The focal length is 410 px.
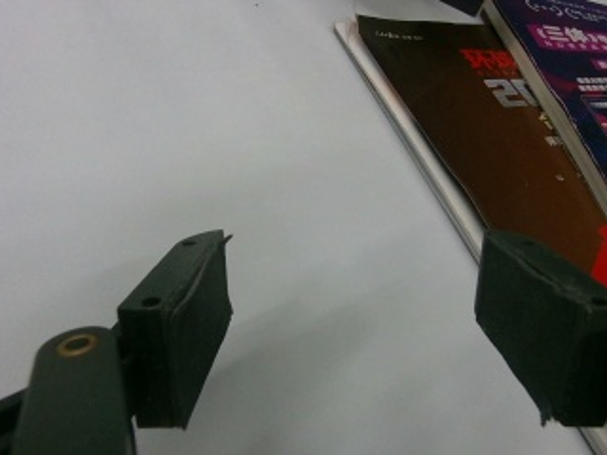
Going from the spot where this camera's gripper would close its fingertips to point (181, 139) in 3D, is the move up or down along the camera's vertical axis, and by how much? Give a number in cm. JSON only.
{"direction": "up", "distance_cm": 4.1}

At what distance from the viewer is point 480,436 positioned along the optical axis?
0.406ft

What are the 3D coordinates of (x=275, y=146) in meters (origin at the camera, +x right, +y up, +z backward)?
(-0.011, 0.033, -0.169)

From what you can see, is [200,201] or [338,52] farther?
[338,52]

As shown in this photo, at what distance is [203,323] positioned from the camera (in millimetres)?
80

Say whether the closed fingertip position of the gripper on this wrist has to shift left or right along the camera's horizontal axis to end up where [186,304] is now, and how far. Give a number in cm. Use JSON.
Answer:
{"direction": "left", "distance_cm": 3.4}

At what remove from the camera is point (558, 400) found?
0.226 feet

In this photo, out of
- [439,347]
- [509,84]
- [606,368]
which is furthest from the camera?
[509,84]

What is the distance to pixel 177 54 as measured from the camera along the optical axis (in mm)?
182

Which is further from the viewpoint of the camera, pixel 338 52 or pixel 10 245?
pixel 338 52

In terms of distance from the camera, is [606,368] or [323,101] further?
[323,101]

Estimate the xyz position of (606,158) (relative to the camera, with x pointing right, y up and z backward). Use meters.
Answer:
(0.144, 0.033, -0.188)

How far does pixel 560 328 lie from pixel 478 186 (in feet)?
0.38

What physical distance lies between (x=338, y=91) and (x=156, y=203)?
4.02 inches

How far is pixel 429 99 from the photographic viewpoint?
7.87 inches

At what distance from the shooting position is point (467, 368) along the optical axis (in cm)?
13.5

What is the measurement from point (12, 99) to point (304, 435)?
0.15 m

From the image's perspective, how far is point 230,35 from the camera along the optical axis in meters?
0.20

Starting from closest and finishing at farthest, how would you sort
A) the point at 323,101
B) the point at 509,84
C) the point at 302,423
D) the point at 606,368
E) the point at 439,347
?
the point at 606,368 → the point at 302,423 → the point at 439,347 → the point at 323,101 → the point at 509,84

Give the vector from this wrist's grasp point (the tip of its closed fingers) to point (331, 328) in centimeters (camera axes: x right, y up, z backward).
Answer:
(-0.5, -2.6, -2.0)

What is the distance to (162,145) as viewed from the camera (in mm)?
157

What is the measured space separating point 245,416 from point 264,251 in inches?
2.08

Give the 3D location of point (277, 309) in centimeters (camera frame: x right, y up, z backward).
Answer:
(-0.8, -2.7, -13.3)

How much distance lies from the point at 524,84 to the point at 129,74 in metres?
0.20

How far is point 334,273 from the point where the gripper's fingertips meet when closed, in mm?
33

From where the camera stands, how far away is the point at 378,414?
0.400ft

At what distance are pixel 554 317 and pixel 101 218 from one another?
13.0 centimetres
